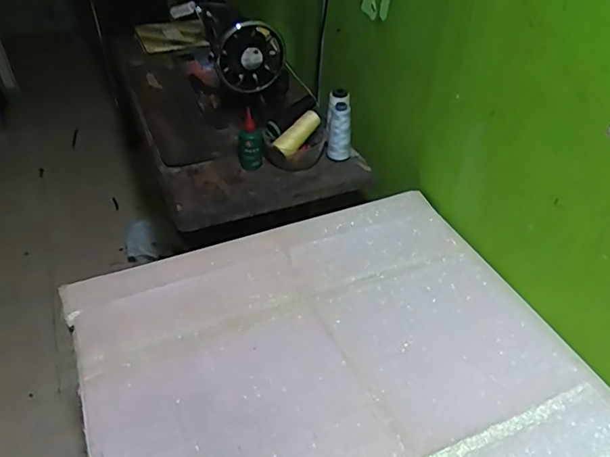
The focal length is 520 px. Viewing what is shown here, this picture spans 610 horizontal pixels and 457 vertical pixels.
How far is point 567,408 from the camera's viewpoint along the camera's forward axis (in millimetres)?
625

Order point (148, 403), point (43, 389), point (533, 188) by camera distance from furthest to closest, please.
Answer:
point (43, 389)
point (533, 188)
point (148, 403)

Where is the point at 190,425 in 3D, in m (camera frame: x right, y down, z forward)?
(-0.134, 0.231, 0.607)

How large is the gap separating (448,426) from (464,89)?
1.602ft

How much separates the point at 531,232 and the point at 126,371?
58.5 cm

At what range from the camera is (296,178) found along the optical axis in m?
0.99

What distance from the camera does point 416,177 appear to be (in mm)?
942

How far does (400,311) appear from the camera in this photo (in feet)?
2.44

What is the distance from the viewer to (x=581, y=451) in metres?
0.59

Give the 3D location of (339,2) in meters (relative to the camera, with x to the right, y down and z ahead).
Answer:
(0.072, -0.478, 1.094)

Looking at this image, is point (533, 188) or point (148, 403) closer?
point (148, 403)

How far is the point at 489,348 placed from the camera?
700mm

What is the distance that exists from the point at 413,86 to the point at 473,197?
21.9 cm

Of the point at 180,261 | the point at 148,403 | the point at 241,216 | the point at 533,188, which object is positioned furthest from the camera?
the point at 241,216

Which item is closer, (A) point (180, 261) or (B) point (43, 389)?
(A) point (180, 261)

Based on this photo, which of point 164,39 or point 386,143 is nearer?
point 386,143

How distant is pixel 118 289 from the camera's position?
30.07 inches

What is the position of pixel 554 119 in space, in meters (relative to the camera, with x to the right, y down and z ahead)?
(0.305, -0.133, 0.633)

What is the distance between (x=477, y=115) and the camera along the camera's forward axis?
0.77 meters

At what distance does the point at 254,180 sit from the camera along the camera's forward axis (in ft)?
3.31

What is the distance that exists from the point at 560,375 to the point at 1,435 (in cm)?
146.8

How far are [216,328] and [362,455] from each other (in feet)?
0.87

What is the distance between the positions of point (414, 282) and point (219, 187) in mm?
427
